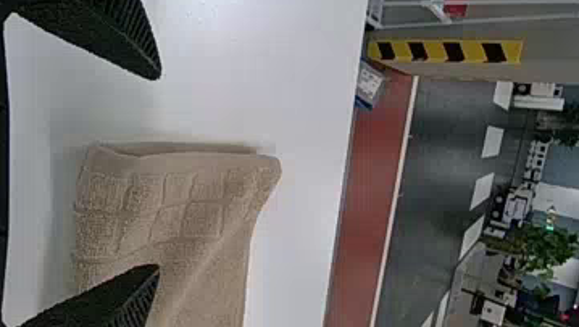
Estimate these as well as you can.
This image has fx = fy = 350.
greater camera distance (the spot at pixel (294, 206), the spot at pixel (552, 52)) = The spot at pixel (552, 52).
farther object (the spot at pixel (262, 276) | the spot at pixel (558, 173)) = The spot at pixel (558, 173).
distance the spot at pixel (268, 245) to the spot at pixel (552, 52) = 68.9 inches.
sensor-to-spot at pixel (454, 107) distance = 153.8 inches.
